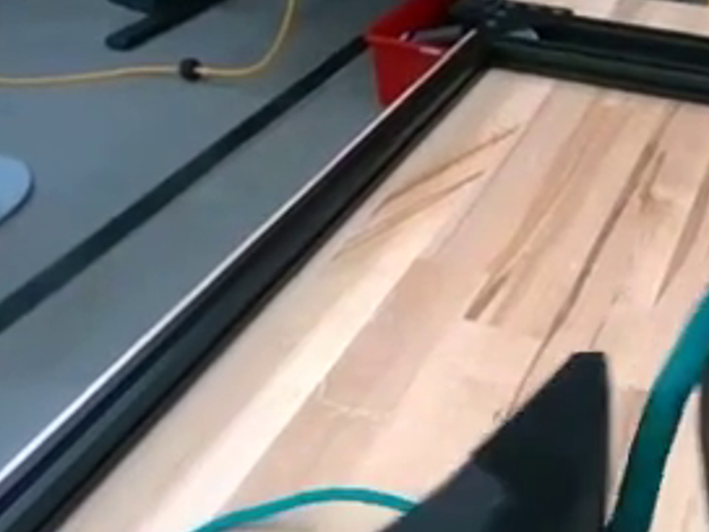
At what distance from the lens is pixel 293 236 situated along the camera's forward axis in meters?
0.478

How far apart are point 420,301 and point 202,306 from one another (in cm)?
10.5

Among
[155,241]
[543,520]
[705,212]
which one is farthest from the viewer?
[155,241]

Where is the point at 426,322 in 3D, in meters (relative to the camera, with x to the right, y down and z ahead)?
(0.037, 0.028, 0.426)

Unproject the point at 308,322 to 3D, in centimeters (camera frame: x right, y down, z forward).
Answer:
(-2.0, 2.8, 43.7)

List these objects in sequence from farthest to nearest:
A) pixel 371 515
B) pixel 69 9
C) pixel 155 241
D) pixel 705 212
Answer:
pixel 69 9, pixel 155 241, pixel 705 212, pixel 371 515

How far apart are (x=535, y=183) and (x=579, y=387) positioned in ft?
1.429

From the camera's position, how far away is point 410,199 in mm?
512

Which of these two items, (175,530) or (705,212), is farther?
(705,212)

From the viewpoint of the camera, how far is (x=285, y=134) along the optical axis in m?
2.216

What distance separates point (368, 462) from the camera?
0.364m

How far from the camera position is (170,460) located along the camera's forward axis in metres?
0.382

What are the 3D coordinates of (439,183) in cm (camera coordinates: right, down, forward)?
(5.4, -5.1, 52.2)

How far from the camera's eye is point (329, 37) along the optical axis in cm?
264.9

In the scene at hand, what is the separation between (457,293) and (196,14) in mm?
2647

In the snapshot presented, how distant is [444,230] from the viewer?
1.590ft

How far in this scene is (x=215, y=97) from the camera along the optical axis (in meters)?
2.416

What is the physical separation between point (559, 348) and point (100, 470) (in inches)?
8.06

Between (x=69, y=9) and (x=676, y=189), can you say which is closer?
(x=676, y=189)

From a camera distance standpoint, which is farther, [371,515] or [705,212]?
[705,212]

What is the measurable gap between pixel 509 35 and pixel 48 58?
7.693 ft

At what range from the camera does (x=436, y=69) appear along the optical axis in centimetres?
61.2

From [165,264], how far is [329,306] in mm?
1435
